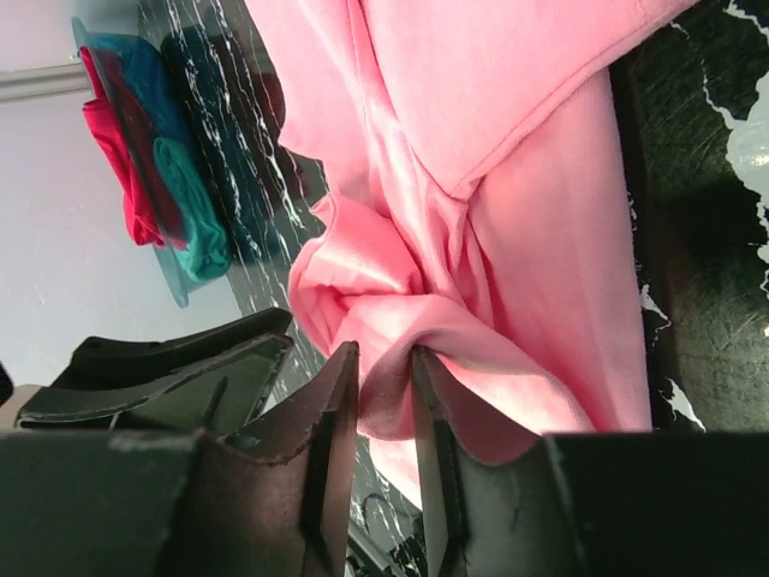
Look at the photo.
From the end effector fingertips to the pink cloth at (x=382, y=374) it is 0.6 centimetres.
